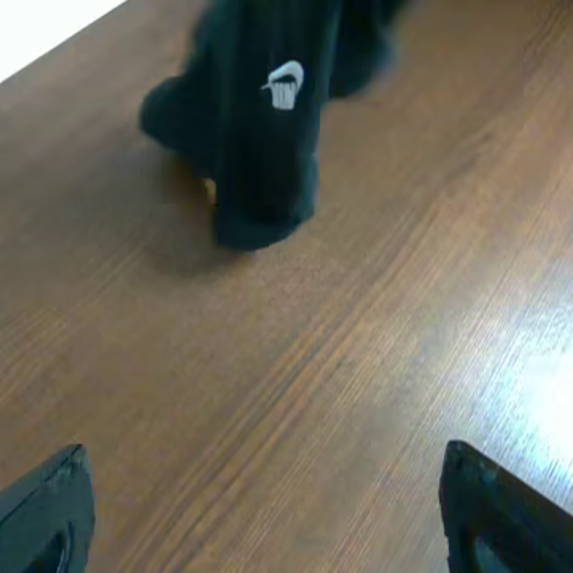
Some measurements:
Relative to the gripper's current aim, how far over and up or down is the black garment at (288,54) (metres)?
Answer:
0.010 meters to the right, 0.062 meters up
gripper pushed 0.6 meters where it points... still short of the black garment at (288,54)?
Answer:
nope
